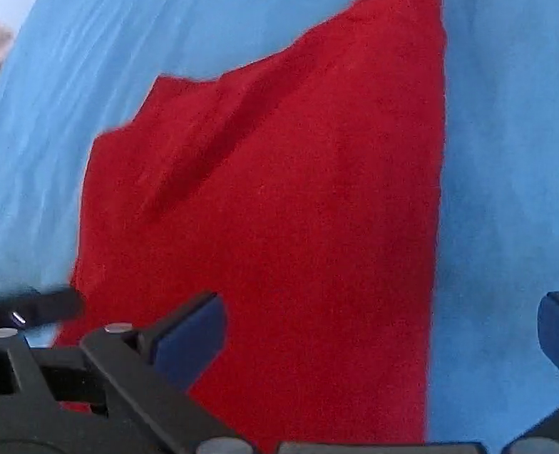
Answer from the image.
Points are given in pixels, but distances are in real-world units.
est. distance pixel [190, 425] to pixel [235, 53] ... 26.9 centimetres
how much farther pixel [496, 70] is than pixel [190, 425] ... 11.8 centimetres
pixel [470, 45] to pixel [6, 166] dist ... 44.1 centimetres
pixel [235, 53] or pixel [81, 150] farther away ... pixel [81, 150]
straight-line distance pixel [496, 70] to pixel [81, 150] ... 30.4 centimetres
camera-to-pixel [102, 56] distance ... 43.5 centimetres
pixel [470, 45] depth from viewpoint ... 20.2 centimetres
